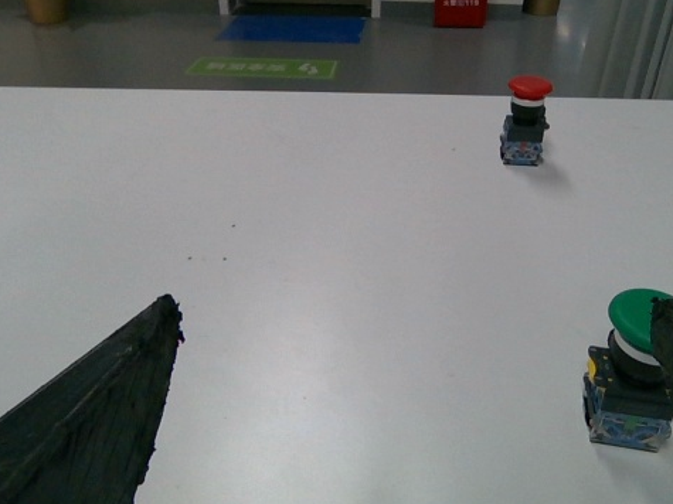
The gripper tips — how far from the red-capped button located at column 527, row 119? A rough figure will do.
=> ~42 centimeters
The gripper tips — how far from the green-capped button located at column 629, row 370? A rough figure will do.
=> ~19 centimeters
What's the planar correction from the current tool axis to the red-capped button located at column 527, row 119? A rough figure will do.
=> right by 14 centimeters and down by 12 centimeters
